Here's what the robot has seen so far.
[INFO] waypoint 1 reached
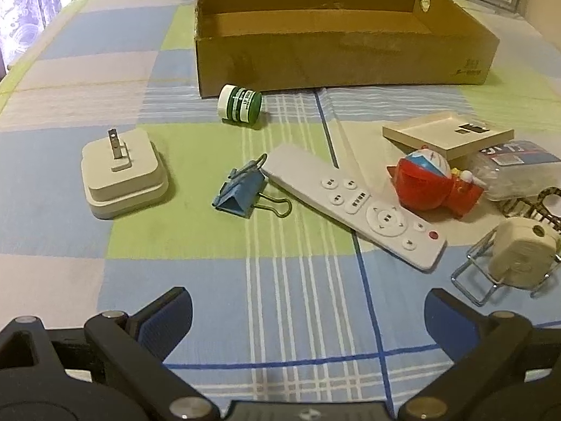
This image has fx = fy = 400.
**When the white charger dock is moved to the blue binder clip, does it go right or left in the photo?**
Right

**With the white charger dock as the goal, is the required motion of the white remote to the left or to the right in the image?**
Left

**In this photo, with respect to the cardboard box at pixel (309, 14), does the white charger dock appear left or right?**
Left

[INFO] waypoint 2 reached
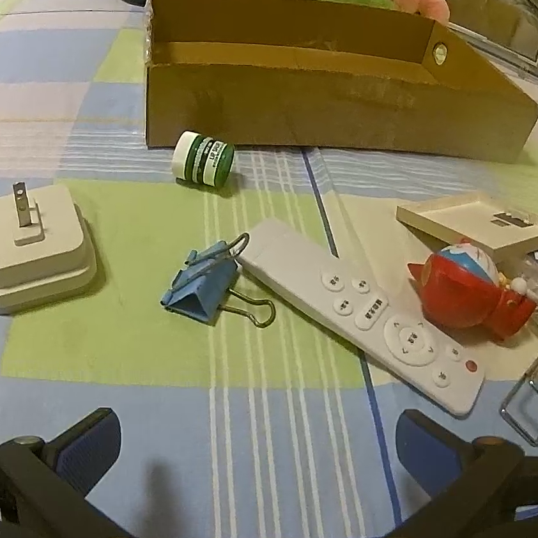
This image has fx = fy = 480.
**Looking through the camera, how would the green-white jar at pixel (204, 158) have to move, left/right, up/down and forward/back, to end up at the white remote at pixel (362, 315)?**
Right by 0.084 m, down by 0.093 m, back by 0.052 m

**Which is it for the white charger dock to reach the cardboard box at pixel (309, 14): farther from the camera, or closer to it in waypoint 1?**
Farther

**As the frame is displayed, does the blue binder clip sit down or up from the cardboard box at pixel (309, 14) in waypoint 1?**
Down

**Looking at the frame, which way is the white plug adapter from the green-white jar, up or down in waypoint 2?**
Down

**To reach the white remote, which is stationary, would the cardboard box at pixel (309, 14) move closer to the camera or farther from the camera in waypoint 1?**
Closer

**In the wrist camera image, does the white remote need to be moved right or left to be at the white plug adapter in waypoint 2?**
Left

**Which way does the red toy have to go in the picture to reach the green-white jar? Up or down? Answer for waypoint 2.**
Up

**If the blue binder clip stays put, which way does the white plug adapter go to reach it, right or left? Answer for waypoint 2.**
Right

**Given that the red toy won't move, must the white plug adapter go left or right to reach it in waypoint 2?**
Right

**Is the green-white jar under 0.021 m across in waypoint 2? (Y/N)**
N

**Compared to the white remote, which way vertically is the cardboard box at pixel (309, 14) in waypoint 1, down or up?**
Up

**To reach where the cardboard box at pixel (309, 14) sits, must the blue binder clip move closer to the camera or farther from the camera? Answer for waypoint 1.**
Farther

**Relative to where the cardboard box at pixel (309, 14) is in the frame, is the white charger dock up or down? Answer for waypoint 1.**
Down

